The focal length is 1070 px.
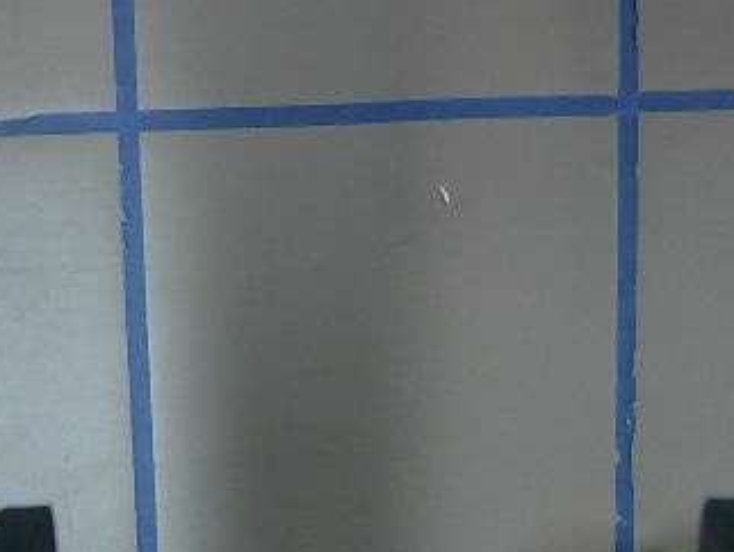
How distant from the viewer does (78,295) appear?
1.612ft

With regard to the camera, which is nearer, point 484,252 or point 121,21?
point 121,21

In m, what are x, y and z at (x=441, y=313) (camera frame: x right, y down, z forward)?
(0.035, 0.018, 0.518)

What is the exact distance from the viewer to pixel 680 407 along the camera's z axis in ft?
1.78

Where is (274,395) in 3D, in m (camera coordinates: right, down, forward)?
(-0.044, 0.057, 0.511)

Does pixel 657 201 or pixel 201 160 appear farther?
pixel 657 201

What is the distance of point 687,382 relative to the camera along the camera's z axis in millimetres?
541

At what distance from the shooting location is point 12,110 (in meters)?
0.48

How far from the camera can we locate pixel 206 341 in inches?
19.81

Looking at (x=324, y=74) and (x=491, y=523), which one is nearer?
(x=324, y=74)

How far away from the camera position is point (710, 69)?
0.52m

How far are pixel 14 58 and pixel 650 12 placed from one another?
0.975 feet

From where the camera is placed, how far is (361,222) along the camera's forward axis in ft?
1.66

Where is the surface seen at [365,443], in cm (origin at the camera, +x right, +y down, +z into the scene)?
(-0.1, 8.2, 52.1)

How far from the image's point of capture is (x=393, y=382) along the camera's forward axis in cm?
51.9

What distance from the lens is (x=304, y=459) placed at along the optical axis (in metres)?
0.52

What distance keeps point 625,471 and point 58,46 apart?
34.3 cm

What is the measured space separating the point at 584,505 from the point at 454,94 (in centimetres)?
21.4

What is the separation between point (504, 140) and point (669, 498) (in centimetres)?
20.0

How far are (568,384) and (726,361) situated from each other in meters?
0.08
